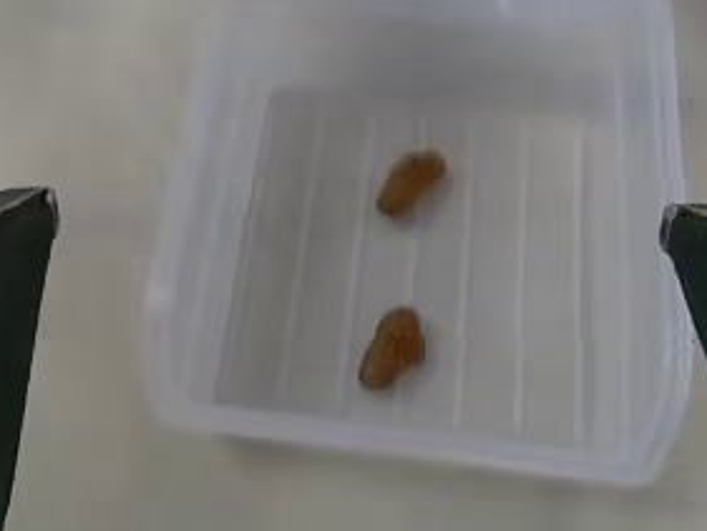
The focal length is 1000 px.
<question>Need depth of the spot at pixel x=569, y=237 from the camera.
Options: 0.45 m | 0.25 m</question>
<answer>0.25 m</answer>
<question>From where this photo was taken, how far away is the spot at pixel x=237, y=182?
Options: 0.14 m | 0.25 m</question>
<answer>0.25 m</answer>
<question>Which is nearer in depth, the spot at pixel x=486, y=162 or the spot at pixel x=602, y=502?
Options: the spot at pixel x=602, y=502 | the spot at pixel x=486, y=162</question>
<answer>the spot at pixel x=602, y=502</answer>
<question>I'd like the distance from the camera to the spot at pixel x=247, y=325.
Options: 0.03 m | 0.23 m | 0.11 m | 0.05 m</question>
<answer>0.23 m</answer>
